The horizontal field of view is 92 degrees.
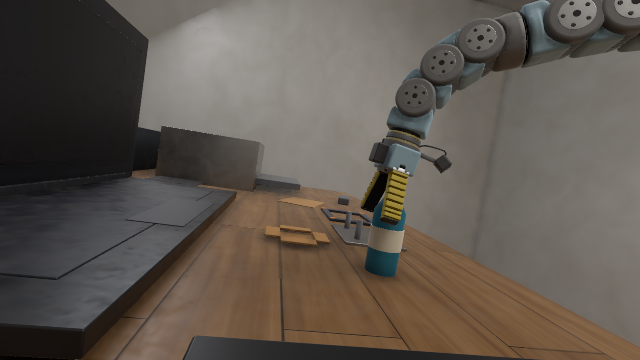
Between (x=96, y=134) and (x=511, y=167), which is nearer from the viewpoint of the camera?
(x=96, y=134)

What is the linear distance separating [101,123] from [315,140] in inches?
101.52

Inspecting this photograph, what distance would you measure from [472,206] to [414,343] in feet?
12.32

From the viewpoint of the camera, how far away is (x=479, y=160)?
3663 millimetres

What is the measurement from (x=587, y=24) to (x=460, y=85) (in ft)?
0.60

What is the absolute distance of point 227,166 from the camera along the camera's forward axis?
1447 mm

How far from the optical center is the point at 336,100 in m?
3.37

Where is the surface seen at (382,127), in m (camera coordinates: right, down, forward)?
(0.699, -0.587, 3.469)

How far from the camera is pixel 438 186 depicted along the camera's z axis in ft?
11.87

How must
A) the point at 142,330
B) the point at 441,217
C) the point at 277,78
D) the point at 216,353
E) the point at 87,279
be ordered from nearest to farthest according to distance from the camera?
the point at 216,353 → the point at 142,330 → the point at 87,279 → the point at 277,78 → the point at 441,217

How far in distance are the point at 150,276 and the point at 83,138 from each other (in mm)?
640

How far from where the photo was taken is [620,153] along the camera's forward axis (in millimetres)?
2302

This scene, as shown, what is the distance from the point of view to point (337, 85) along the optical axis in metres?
3.36

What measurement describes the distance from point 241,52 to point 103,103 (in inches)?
101.77

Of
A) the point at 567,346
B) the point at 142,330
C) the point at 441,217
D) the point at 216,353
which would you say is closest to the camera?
the point at 216,353

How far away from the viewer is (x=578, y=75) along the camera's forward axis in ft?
8.95

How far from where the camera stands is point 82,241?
0.42m

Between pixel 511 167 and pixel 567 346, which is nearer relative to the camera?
pixel 567 346

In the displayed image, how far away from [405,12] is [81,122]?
3.48 m

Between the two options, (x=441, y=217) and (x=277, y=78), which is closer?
(x=277, y=78)

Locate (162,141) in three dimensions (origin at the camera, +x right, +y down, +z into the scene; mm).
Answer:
(-711, -174, 1399)

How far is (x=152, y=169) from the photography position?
1758mm

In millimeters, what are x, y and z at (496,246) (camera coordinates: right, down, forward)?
(1927, 726, 3386)
